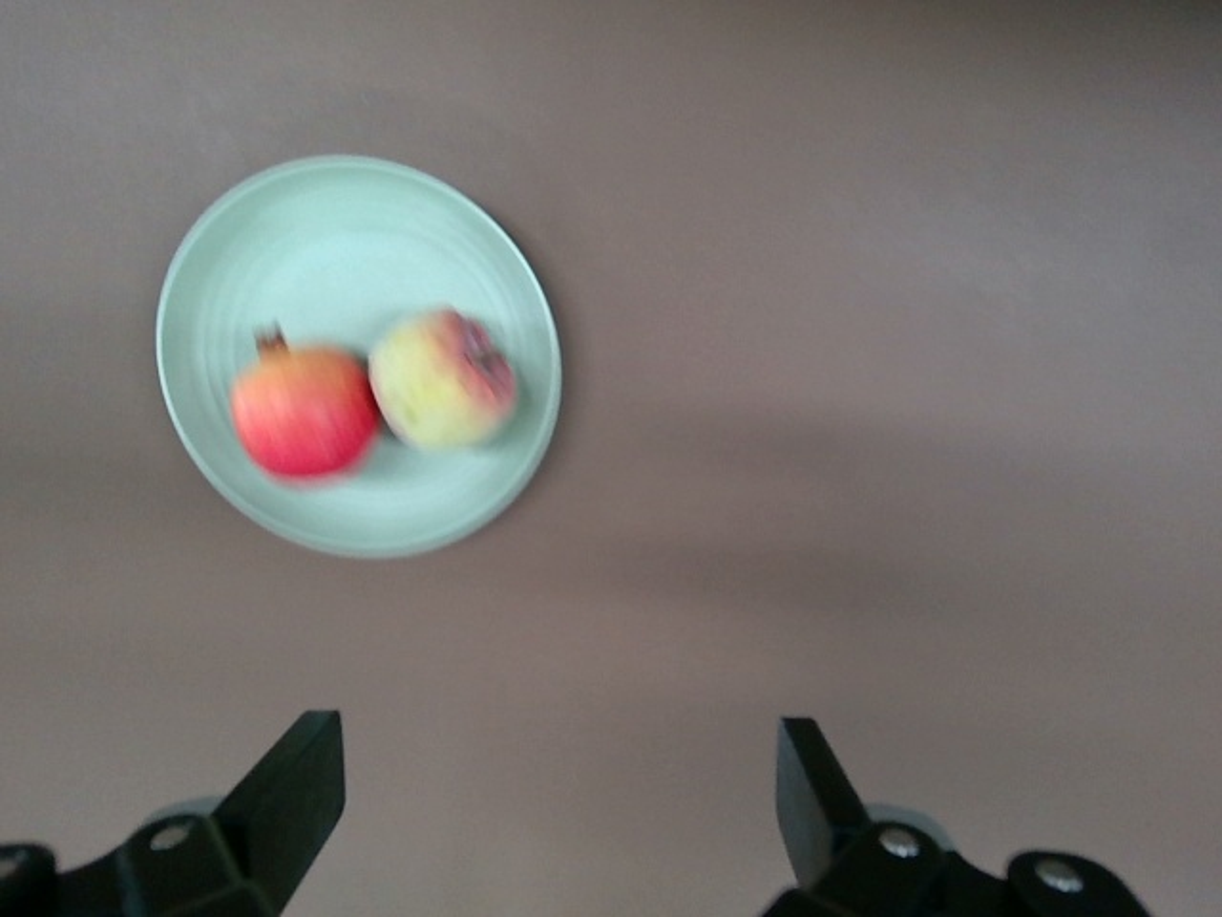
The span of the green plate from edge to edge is 23 cm.
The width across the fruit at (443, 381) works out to 7 cm.
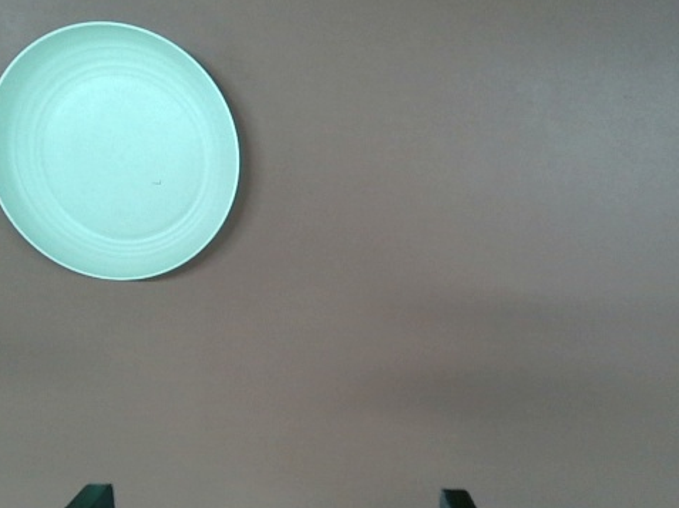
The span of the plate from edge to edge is 23 cm.
